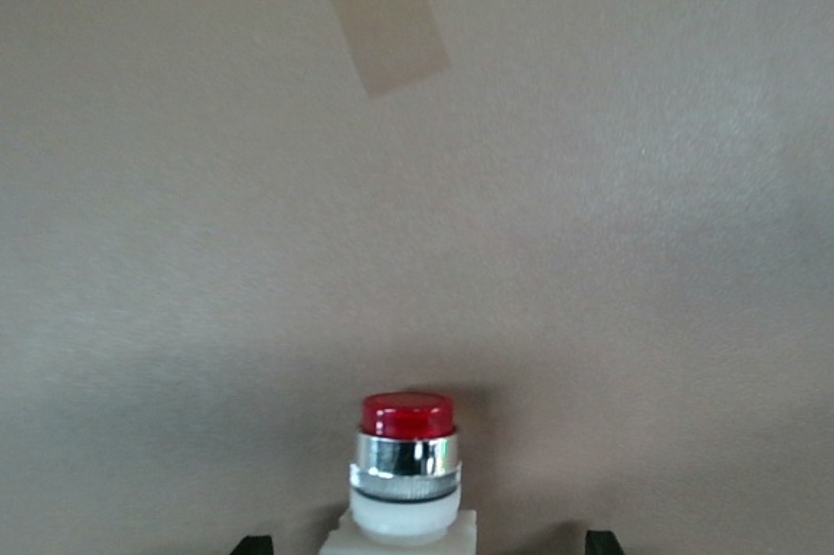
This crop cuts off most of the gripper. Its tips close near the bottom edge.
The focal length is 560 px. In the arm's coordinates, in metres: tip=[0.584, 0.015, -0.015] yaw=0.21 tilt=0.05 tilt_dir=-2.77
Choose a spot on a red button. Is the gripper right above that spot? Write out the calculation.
Red button: pixel (408, 415)
Spot straight below the gripper: (431, 549)
Error right in the image ≈ -0.001 m
Error up in the image ≈ 0.046 m
Image right, in the arm's axes = (cos(yaw), sin(yaw)) = (cos(0.21), sin(0.21)) = (0.978, 0.208)
Image up, in the arm's axes = (-sin(yaw), cos(yaw)) = (-0.208, 0.978)
Move = error right × image right + error up × image up = -0.001 × (0.978, 0.208) + 0.046 × (-0.208, 0.978) = (-0.011, 0.045) m
Goal = tip + move = (0.584, 0.015) + (-0.011, 0.045) = (0.573, 0.060) m
Length of the move = √((-0.011)² + 0.045²) = 0.046 m
Lined up (within 0.02 m)? 0.046 ≥ 0.02, so no
